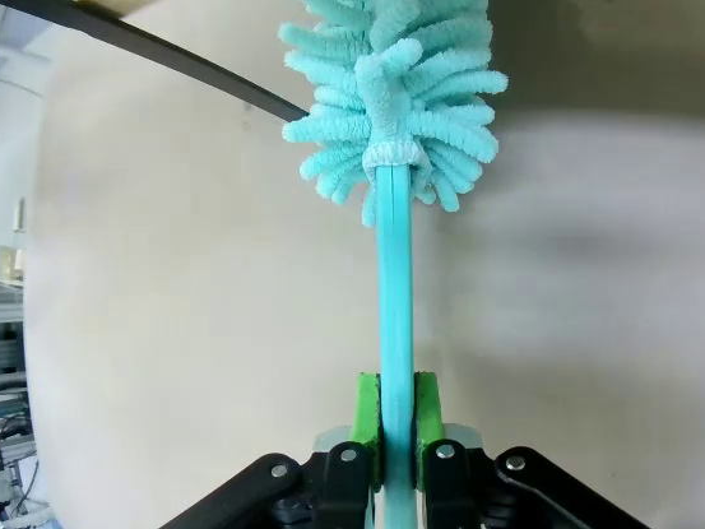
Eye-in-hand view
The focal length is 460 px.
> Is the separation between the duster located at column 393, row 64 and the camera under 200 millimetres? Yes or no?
Yes
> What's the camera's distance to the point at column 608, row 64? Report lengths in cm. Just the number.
16.7
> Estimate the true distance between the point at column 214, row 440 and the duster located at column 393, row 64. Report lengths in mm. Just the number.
265
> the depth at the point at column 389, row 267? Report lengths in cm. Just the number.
12.2
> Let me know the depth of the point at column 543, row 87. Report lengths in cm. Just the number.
18.3
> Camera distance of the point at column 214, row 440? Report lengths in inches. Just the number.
11.4
